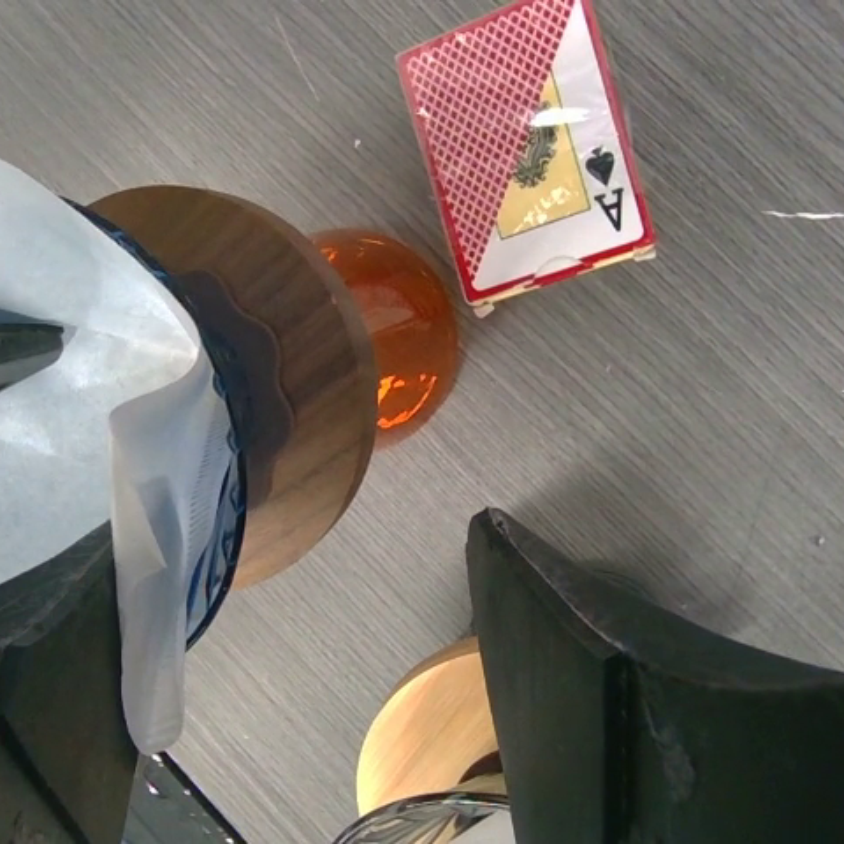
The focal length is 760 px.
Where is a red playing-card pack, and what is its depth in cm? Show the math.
Location: (516, 109)
Edge pixels: (432, 173), (622, 117)
Size in pixels = √((622 - 432)² + (173 - 117)²) = 198 px
Actual size ≈ 6.4 cm
Distance from the camera = focal length · actual size / size in pixels = 760 · 6.4 / 198 = 24.6 cm
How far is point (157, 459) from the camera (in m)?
0.114
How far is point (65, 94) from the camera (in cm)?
33.4
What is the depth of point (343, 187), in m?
0.301
